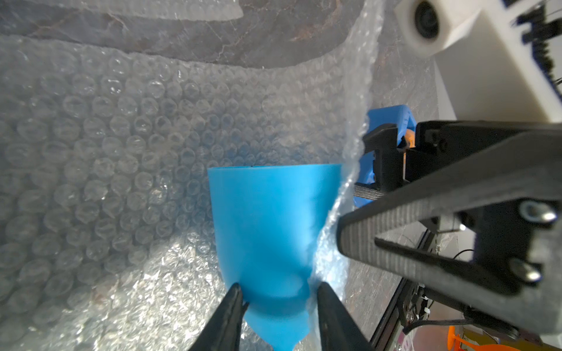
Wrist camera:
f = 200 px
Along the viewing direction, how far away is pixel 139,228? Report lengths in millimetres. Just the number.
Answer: 113
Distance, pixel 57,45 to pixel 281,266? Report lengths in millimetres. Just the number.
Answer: 140
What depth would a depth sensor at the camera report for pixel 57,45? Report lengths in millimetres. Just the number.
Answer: 92
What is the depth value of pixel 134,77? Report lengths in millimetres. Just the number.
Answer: 110
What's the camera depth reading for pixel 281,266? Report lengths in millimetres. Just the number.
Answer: 81
